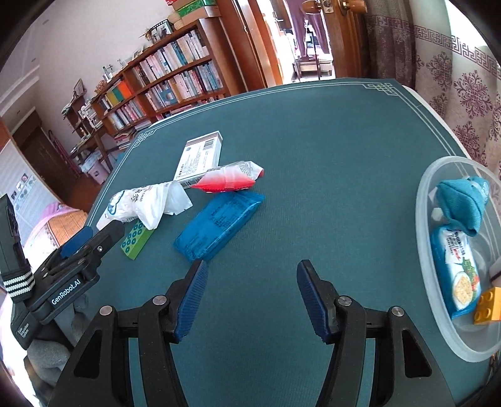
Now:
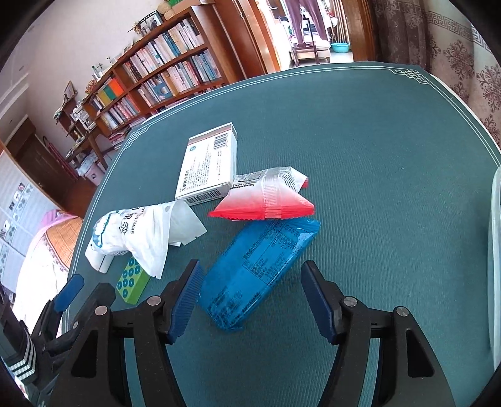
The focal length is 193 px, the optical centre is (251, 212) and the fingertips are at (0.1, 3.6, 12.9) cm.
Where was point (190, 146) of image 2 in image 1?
[186, 147]
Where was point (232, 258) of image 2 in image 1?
[203, 215]
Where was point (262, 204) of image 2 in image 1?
[223, 181]
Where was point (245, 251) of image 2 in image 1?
[213, 211]
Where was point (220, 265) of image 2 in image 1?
[196, 220]
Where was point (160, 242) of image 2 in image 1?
[159, 208]
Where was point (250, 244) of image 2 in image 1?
[216, 207]
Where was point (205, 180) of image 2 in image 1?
[195, 170]
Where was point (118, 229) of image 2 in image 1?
[130, 199]
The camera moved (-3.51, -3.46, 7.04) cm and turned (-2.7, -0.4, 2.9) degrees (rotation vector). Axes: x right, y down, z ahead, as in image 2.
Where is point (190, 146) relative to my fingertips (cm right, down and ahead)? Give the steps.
Same point in image 1: (186, 147)
Lens distortion: small
Without the rotation = (186, 147) rotated by (2.7, 0.4, -2.9) degrees = (183, 140)
Disparity in x = 183 - 190 = -7 px, too small to triangulate
Estimated depth ≈ 22.4 cm
Right of the camera ≈ -7.7 cm
Down from the camera ≈ -8.2 cm
Offset = (right, down, depth) - fingertips = (-7.7, -8.2, 22.4) - (0.1, 3.6, 12.9) = (-7.8, -11.8, 9.5) cm
Between the fingers? no
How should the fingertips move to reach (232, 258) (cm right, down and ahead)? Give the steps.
Same point in image 1: (203, 215)
Lens distortion: small
Without the rotation = (203, 215) rotated by (2.7, 0.4, -2.9) degrees = (204, 208)
Disparity in y = 208 - 258 = -50 px
Pixels from centre = 208 - 212 = -4 px
Depth = (focal length * move down - pixels from centre * move ahead) / disparity = (193 * (-3.46) - (-4) * 7.04) / (-50) = (-667.78 - (-28.16)) / (-50) = -639.62 / (-50) = 12.8 cm
Right of the camera = (x - centre x) * depth / focal length = (232 - 251) * 12.8 / 193 = -1.3 cm
Down from the camera = (y - centre y) * depth / focal length = (258 - 212) * 12.8 / 193 = 3.1 cm
Offset = (right, down, depth) - fingertips = (-1.3, 3.1, 12.8) - (0.1, 3.6, 12.9) = (-1.4, -0.5, -0.1) cm
Between the fingers? yes
